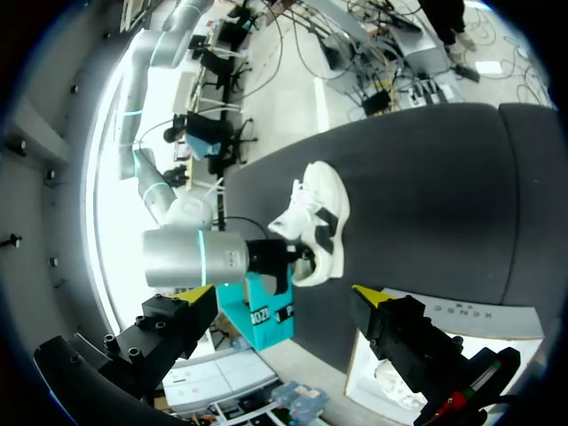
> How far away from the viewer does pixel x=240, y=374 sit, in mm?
2218 mm.
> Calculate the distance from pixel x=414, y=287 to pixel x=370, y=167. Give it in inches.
10.4 in.
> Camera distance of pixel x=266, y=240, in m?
0.349 m.
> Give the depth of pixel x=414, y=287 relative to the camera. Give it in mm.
285 mm.
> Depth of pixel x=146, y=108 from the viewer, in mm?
2306 mm.
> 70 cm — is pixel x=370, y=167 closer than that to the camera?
Yes.
